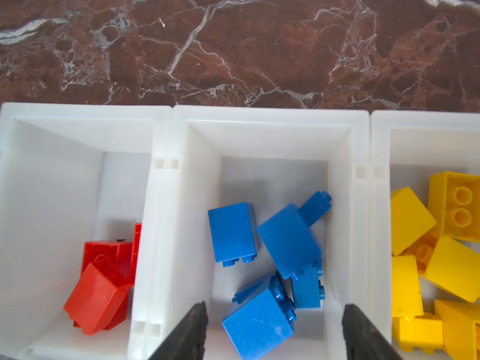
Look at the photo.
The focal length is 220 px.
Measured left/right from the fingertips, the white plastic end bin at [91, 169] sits seventeen centimetres to the left.
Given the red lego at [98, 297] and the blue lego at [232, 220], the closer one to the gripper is the blue lego.
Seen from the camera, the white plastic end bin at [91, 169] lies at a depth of twenty-one centimetres.
